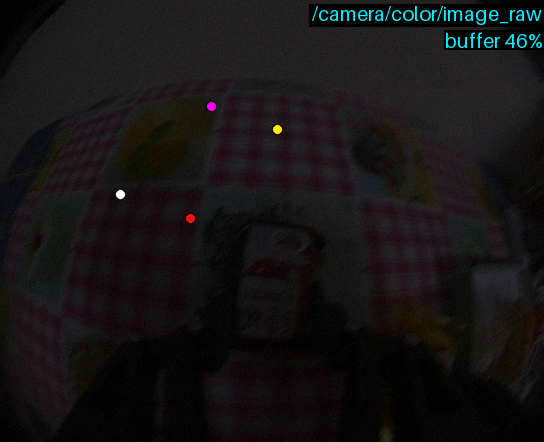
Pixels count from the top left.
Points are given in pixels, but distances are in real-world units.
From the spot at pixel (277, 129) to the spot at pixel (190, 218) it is 12 cm.
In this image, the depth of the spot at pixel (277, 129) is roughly 18 cm.
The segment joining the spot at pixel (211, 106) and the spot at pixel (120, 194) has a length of 13 cm.
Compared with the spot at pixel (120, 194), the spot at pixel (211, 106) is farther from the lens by 4 cm.
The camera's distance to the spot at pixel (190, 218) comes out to 14 cm.
